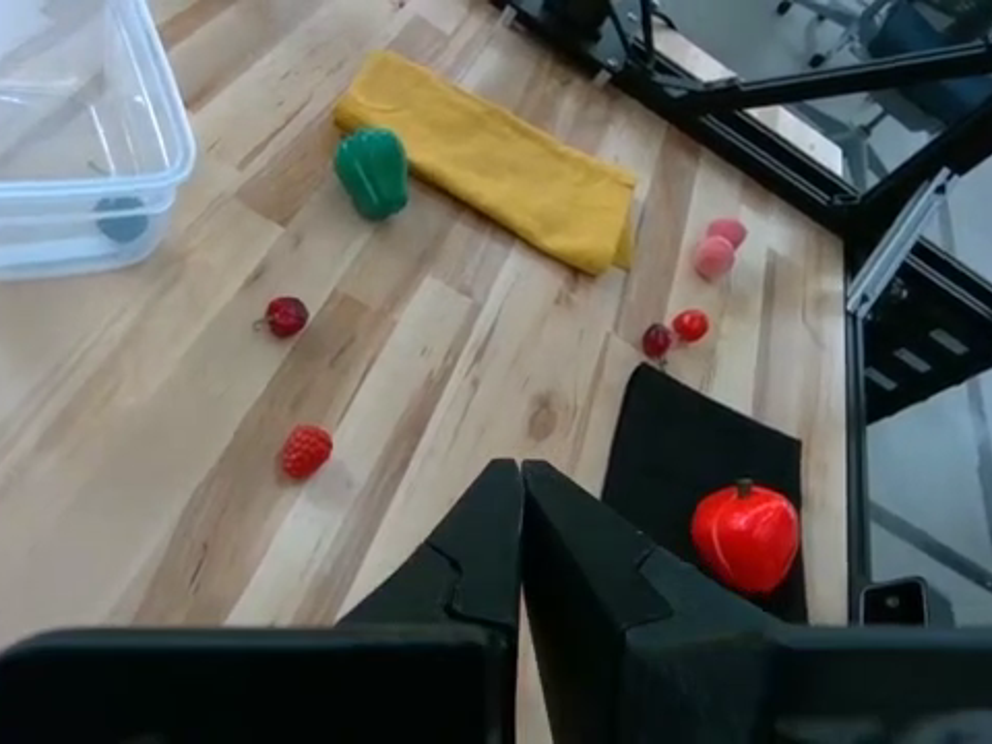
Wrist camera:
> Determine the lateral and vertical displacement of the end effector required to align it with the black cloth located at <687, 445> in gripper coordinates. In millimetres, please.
It's 135 mm right and 140 mm down.
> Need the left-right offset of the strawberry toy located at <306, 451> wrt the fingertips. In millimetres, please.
Best guess: 91 mm left.
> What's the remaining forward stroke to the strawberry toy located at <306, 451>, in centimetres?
The strawberry toy located at <306, 451>: 20 cm.
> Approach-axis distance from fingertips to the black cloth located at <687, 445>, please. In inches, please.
Close to 12 in.
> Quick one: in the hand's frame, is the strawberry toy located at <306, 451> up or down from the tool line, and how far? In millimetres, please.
It's 92 mm down in the gripper's frame.
